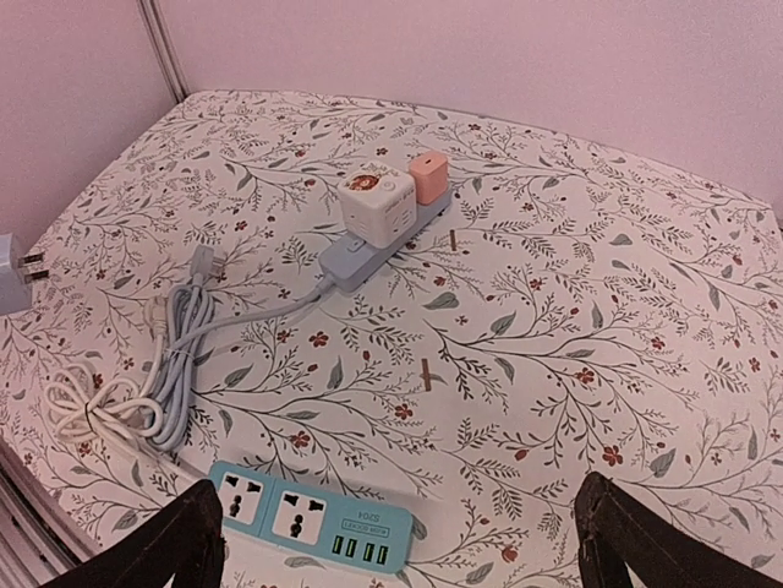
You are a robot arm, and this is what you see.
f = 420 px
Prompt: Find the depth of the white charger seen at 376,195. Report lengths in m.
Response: 0.363 m

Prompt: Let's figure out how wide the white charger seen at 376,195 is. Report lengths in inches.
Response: 3.1 in

